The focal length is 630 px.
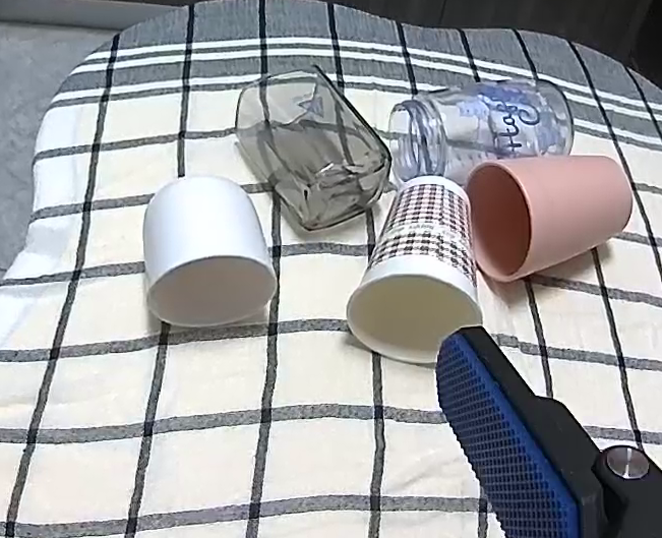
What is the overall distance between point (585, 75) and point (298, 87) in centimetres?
28.8

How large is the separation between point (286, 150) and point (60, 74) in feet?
3.034

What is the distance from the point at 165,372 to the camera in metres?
0.333

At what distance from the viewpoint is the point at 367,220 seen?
41.7cm

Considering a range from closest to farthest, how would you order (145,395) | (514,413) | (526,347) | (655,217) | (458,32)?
(514,413)
(145,395)
(526,347)
(655,217)
(458,32)

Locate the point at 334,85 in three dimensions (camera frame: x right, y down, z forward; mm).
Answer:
(4, -141, 470)

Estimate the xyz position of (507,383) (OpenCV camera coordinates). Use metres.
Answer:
(0.030, 0.020, 0.101)

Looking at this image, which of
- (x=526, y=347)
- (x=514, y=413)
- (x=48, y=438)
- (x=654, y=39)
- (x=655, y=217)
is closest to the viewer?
(x=514, y=413)

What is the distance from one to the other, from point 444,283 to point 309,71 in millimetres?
251

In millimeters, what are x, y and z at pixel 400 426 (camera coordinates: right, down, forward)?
(40, 88, 340)

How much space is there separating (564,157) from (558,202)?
0.049 metres

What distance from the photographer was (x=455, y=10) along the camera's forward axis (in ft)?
3.707

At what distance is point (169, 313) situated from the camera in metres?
0.330

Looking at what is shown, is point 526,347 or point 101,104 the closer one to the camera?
point 526,347

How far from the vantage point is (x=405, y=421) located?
34.2 cm

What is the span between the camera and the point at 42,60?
45.05 inches

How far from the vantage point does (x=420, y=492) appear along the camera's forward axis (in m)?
0.320

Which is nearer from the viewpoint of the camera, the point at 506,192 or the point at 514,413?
the point at 514,413

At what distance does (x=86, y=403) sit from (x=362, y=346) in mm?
158

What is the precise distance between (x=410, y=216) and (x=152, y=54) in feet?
0.893

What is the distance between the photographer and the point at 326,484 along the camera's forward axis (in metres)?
0.315

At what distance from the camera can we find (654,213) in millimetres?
463

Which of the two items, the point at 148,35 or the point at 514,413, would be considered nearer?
the point at 514,413
